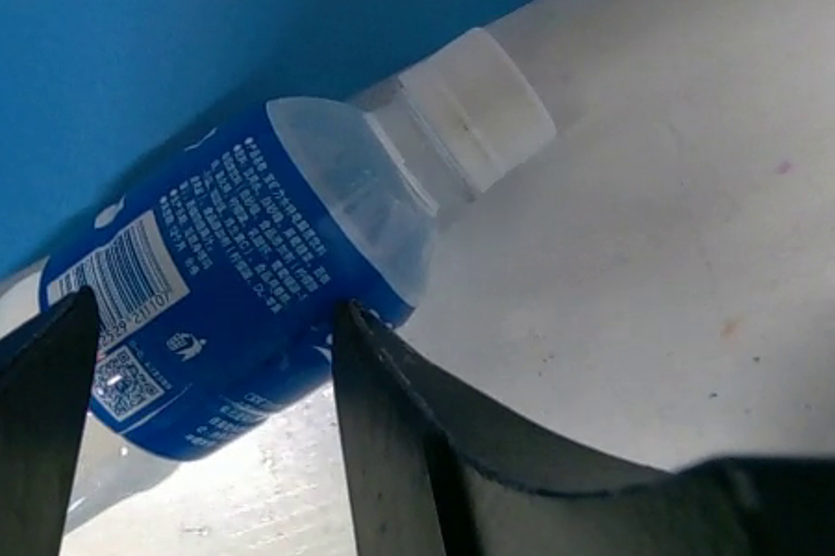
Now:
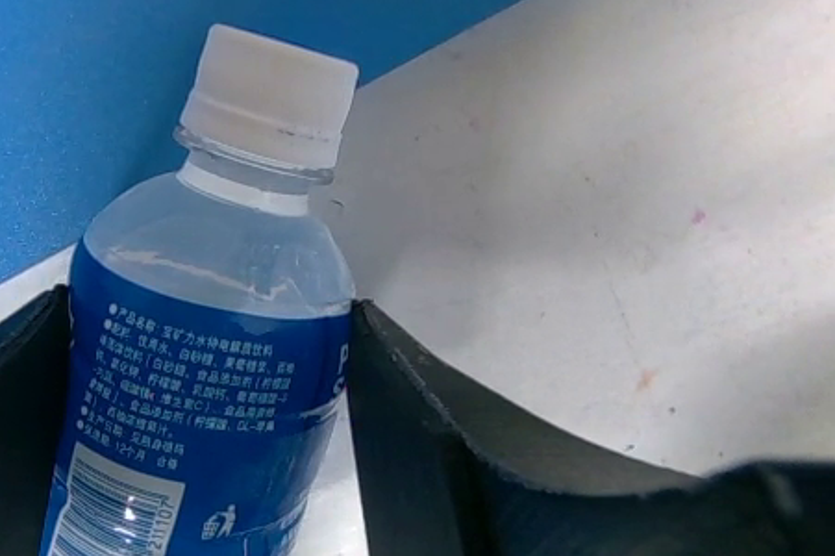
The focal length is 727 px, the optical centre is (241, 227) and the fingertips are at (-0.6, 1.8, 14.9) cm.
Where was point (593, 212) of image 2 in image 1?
[679, 162]
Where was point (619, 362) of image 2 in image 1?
[703, 309]
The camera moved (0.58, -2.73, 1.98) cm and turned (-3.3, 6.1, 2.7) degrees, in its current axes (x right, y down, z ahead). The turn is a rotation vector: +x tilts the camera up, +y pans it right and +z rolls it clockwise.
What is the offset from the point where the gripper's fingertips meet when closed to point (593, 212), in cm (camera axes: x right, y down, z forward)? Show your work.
Same point in image 1: (679, 162)
Lens distortion: small
With the camera's turn undone = (679, 162) rotated by (3.3, -6.1, -2.7) degrees = (578, 106)
Disparity in y = 106 − 212 = -106 px
Pixels from centre = 106 − 227 = -121 px
Depth = (focal length × move down − pixels from centre × move ahead) ÷ disparity = (727 × (-2.73) − (-121) × 1.98) ÷ (-106) = (-1984.71 − (-239.58)) ÷ (-106) = -1745.13 ÷ (-106) = 16.5 cm
Right of the camera = (x − centre x) × depth ÷ focal length = (593 − 241) × 16.5 ÷ 727 = 8.0 cm
Down from the camera = (y − centre y) × depth ÷ focal length = (212 − 227) × 16.5 ÷ 727 = -0.3 cm
Offset = (right, down, depth) − fingertips = (8.0, -0.3, 16.5) − (-0.6, 1.8, 14.9) = (8.6, -2.1, 1.6) cm
Between the fingers? no
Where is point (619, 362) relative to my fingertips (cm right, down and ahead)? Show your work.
Same point in image 1: (703, 309)
Lens distortion: small
With the camera's turn undone = (703, 309) rotated by (3.3, -6.1, -2.7) degrees = (601, 245)
Disparity in y = 245 − 362 = -117 px
Pixels from centre = 245 − 227 = 18 px
Depth = (focal length × move down − pixels from centre × move ahead) ÷ disparity = (727 × (-2.73) − 18 × 1.98) ÷ (-117) = (-1984.71 − 35.64) ÷ (-117) = -2020.35 ÷ (-117) = 17.3 cm
Right of the camera = (x − centre x) × depth ÷ focal length = (619 − 241) × 17.3 ÷ 727 = 9.0 cm
Down from the camera = (y − centre y) × depth ÷ focal length = (362 − 227) × 17.3 ÷ 727 = 3.2 cm
Offset = (right, down, depth) − fingertips = (9.0, 3.2, 17.3) − (-0.6, 1.8, 14.9) = (9.6, 1.4, 2.4) cm
Between the fingers? no
